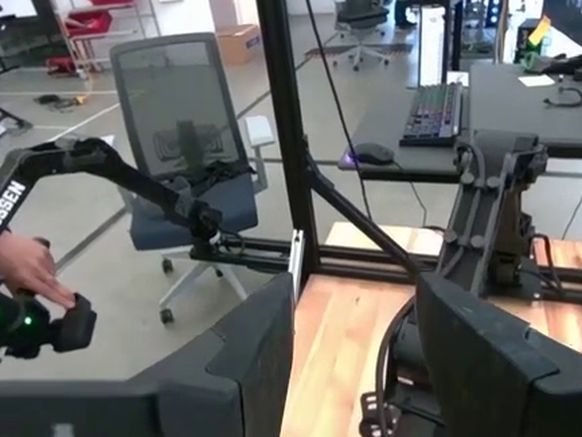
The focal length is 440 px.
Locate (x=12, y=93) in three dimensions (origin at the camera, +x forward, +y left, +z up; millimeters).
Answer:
(5449, 3346, 1511)

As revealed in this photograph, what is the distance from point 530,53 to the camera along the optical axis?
4.249 ft

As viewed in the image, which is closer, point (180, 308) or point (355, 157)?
point (355, 157)

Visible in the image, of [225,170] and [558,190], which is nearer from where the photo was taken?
[225,170]

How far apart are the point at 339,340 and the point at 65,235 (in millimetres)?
2513

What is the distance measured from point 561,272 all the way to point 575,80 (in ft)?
2.361

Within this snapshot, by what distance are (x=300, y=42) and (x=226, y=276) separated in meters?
4.463

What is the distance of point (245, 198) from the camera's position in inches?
70.78

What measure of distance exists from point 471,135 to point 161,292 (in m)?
1.954

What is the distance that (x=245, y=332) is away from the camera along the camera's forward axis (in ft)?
0.238

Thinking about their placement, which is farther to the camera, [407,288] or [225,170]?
[225,170]

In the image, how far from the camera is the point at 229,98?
6.410 ft

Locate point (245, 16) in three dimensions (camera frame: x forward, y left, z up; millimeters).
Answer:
(5926, 609, 2730)

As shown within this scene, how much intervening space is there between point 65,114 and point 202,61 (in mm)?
3369

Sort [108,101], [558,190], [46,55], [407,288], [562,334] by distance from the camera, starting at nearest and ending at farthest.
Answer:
1. [562,334]
2. [407,288]
3. [558,190]
4. [108,101]
5. [46,55]

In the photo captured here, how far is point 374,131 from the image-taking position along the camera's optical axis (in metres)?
1.231

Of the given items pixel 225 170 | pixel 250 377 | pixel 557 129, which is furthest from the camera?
pixel 225 170

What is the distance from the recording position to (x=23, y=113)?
482.7 cm

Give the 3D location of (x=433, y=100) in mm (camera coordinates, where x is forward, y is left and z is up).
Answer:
(1327, -444, 367)

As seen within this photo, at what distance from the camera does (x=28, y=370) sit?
1.895 m

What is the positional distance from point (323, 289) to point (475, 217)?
19.06 inches

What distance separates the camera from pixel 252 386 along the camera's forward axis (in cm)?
6.2

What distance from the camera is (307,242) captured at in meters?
0.849
